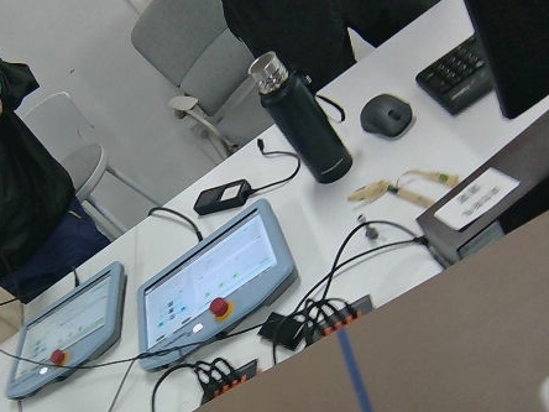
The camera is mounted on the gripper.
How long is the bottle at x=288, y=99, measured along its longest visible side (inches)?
9.1 in end to end.

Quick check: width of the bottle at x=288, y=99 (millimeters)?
Approximately 66 mm.

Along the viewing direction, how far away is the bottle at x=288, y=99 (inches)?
Around 33.4 in.

